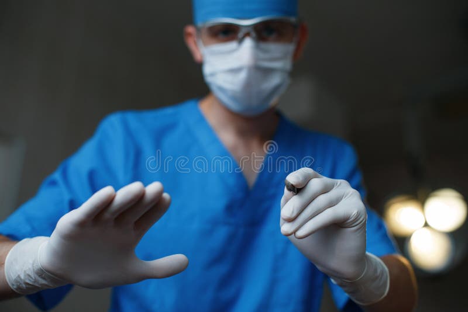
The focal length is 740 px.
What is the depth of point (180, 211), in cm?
101.1
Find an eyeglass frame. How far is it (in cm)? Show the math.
Position in the image: (248, 24)
Edges: (196, 26), (299, 23)
Span in pixels = √((299 - 196)² + (26 - 23)²) = 103 px
Actual span ≈ 14.8 cm
Depth = focal length × actual span / span in pixels = 740 × 14.8 / 103 = 106.3 cm
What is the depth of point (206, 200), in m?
1.028
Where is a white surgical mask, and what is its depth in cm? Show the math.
Position in the image: (247, 73)
Edges: (203, 74), (288, 73)
Span in pixels = √((288 - 203)² + (74 - 73)²) = 85 px
Actual span ≈ 12.5 cm
Depth = focal length × actual span / span in pixels = 740 × 12.5 / 85 = 108.8 cm
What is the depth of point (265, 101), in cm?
109.8
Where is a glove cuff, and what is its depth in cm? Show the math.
Position in the image: (28, 267)
Edges: (19, 241), (37, 291)
Span in pixels = √((37 - 19)² + (291 - 241)²) = 53 px
Actual span ≈ 6.1 cm
Depth = focal length × actual span / span in pixels = 740 × 6.1 / 53 = 85.2 cm
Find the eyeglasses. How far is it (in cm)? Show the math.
Position in the image: (249, 28)
Edges: (199, 32), (297, 27)
Span in pixels = √((297 - 199)² + (32 - 27)²) = 98 px
Actual span ≈ 14.5 cm
Depth = focal length × actual span / span in pixels = 740 × 14.5 / 98 = 109.5 cm
